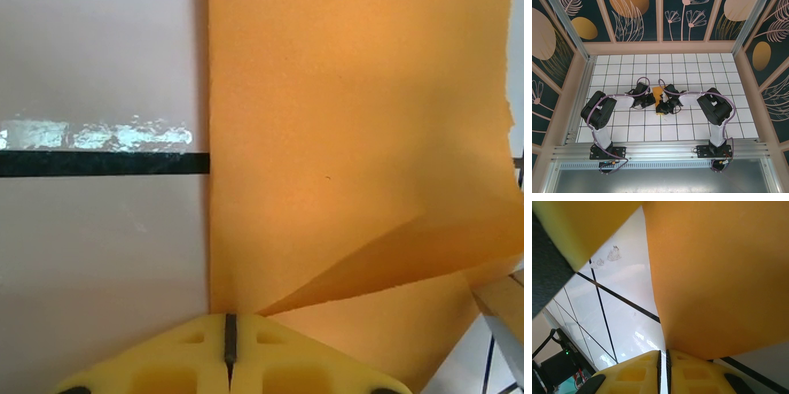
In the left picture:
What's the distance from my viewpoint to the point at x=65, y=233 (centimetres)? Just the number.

7.1

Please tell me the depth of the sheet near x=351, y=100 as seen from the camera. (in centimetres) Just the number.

10.3

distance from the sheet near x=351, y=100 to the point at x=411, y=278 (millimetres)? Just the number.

56

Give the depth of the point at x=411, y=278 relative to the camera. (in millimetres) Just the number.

130

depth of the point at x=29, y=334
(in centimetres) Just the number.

7.0

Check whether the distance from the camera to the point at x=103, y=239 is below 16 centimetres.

yes

